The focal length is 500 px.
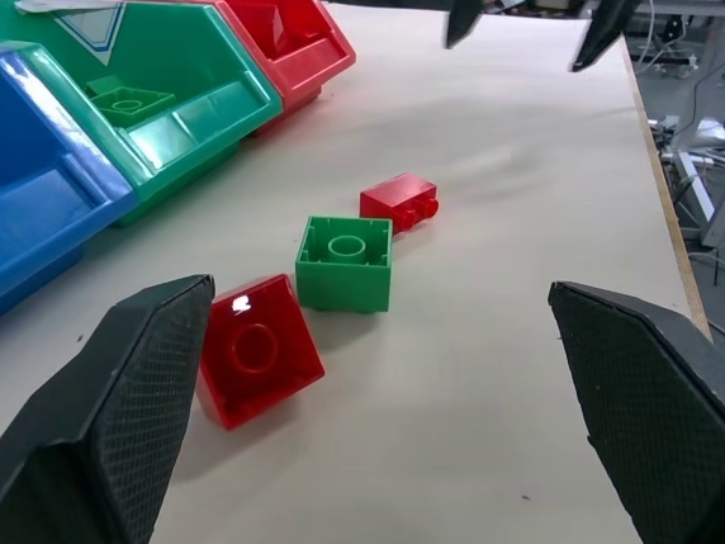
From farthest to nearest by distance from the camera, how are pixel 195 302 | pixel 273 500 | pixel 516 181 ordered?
pixel 516 181, pixel 273 500, pixel 195 302

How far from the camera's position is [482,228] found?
0.24 m

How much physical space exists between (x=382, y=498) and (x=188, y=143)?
179 millimetres

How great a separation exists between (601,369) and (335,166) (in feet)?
0.74

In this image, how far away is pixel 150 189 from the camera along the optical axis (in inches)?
7.98

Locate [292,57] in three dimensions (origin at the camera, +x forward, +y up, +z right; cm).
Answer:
(31.8, 13.9, -4.6)

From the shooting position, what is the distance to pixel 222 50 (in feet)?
0.94

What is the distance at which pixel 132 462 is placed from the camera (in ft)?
0.21

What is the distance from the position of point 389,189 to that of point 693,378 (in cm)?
17.5

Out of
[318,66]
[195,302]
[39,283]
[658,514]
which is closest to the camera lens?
[658,514]

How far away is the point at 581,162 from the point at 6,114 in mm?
287

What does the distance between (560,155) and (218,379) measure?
253mm

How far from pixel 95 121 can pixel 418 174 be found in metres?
0.16

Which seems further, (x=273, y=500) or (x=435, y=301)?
(x=435, y=301)

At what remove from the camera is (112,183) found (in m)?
0.19

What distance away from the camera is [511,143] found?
1.040ft

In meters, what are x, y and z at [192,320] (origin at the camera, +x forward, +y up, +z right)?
(0.090, -0.009, -0.031)

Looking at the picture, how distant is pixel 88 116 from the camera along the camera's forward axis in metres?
0.19

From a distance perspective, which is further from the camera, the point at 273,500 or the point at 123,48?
the point at 123,48

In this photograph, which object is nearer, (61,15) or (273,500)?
(273,500)

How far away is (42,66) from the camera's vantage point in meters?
0.18

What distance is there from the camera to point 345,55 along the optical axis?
0.37 meters

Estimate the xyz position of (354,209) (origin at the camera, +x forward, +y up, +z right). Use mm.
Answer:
(249, 31, -4)
